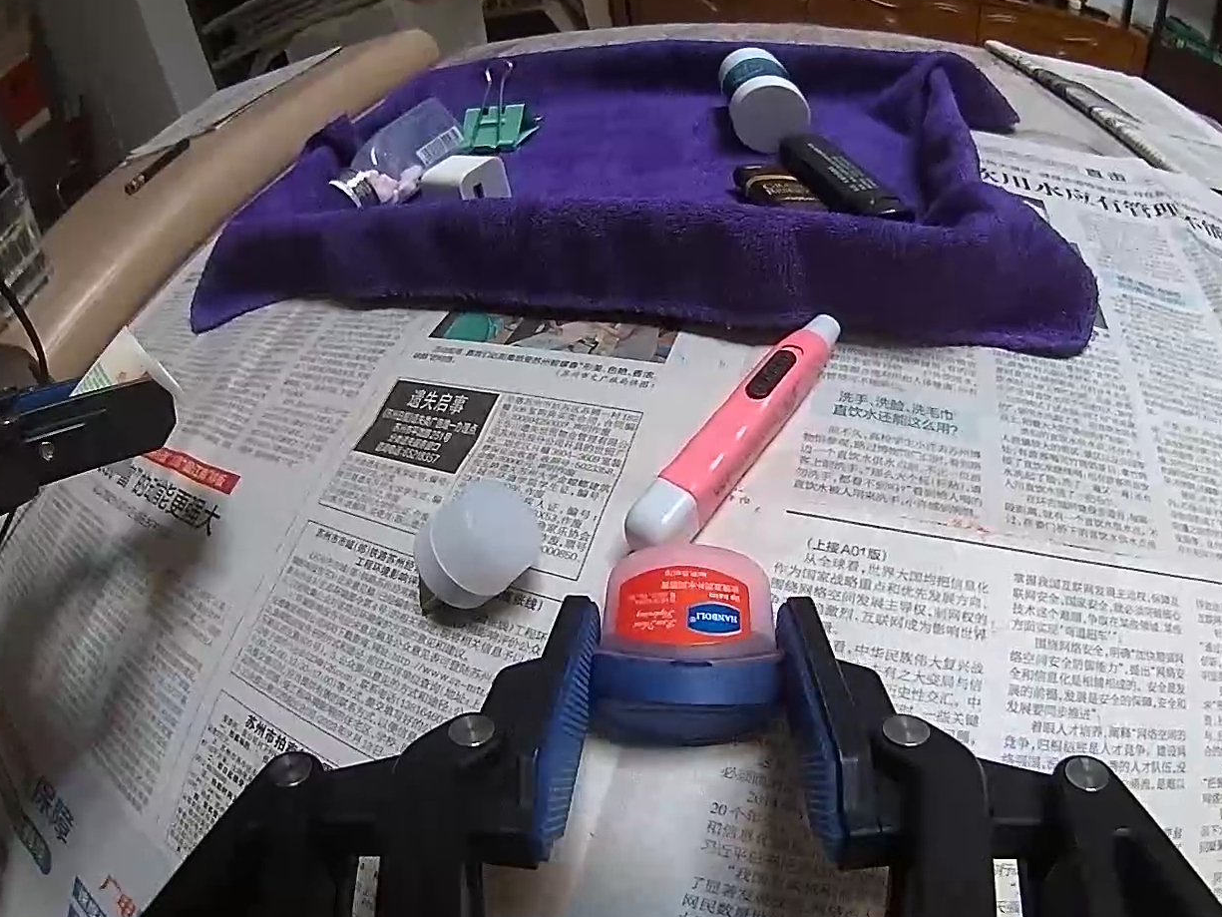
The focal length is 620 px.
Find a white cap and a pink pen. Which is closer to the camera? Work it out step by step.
White cap: at (477, 547), depth ≈ 12.4 cm
Pink pen: at (736, 427), depth ≈ 14.5 cm
Compare the depths: 12.4 < 14.5
Answer: white cap
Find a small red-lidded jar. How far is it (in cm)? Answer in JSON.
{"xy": [688, 612], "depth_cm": 10.9}
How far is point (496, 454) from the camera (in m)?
0.166
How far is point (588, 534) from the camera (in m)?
0.148
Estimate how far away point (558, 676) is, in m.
0.090
